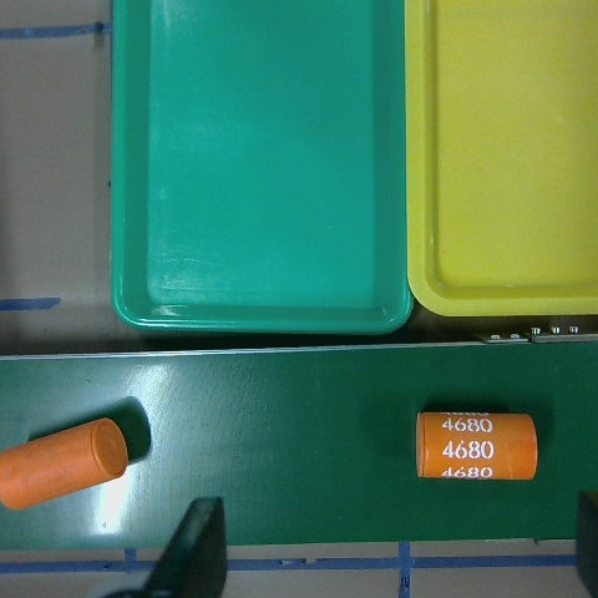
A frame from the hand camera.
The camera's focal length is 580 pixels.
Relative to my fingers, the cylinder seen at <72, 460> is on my left.
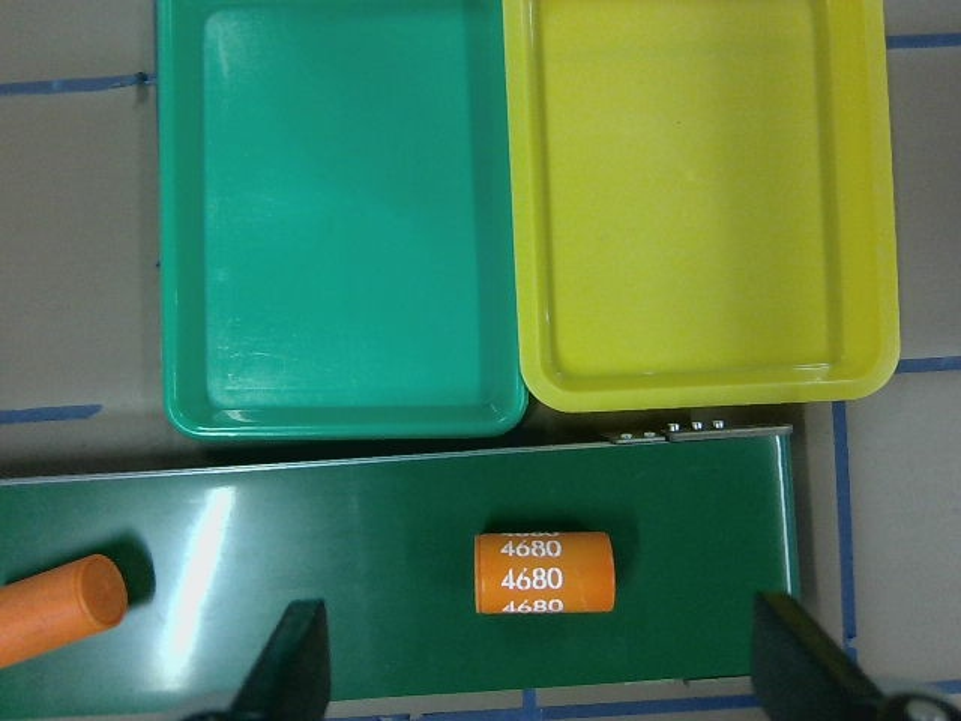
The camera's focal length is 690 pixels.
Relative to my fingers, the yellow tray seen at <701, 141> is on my right.
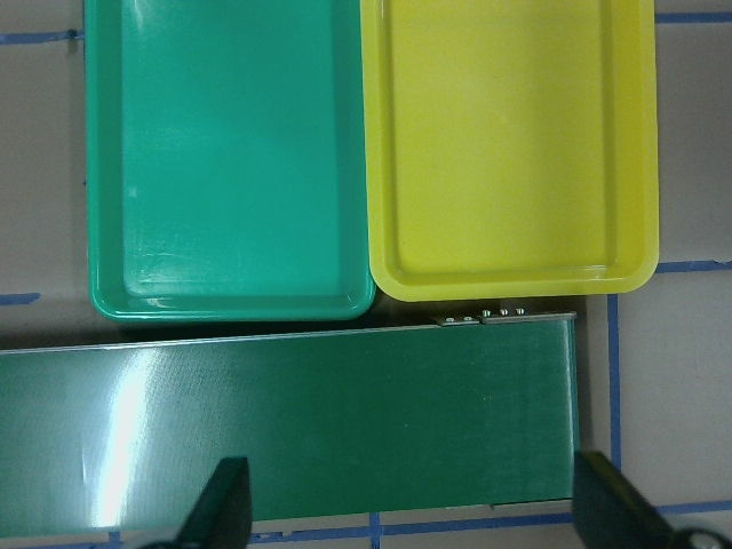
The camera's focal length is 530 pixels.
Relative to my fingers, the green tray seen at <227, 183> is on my left.
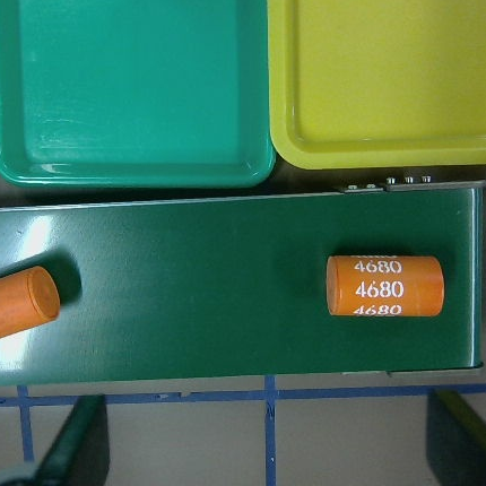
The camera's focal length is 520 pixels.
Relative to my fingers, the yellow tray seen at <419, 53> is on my right.
